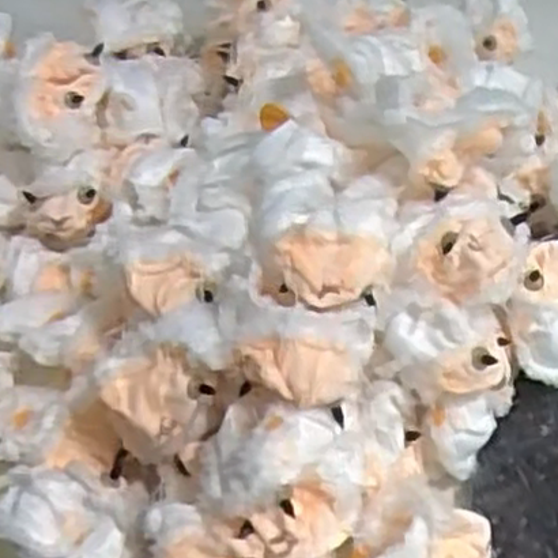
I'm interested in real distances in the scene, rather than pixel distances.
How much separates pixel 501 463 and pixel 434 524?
0.054 metres

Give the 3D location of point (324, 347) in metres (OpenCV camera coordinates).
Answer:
(0.017, 0.024, 0.339)

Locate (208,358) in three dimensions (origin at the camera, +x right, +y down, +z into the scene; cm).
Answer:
(-2.5, 2.8, 34.4)

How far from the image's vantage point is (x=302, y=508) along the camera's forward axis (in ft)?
1.091

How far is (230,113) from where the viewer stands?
43.8 centimetres

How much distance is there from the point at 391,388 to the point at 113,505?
113 millimetres

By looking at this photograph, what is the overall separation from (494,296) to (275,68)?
162mm

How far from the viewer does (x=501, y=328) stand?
37.3 cm

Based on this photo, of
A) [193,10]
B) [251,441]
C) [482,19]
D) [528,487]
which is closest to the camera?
[251,441]

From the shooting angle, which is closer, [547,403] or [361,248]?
[361,248]

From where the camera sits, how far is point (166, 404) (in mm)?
354

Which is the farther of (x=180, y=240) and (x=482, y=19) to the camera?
(x=482, y=19)

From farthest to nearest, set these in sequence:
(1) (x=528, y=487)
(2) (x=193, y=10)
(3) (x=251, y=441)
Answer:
(2) (x=193, y=10) → (1) (x=528, y=487) → (3) (x=251, y=441)

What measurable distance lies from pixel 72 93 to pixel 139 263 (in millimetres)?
117

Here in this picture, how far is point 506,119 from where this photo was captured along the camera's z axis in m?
0.358

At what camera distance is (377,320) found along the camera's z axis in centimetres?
35.8

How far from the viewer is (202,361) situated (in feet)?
1.130

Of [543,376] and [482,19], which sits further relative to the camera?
[482,19]

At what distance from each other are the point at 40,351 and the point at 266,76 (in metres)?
0.159

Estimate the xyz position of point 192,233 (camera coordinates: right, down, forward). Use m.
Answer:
(-0.034, -0.018, 0.370)

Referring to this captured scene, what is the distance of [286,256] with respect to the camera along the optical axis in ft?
1.117

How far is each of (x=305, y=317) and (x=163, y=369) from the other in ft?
0.193

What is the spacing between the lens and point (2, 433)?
0.399 m
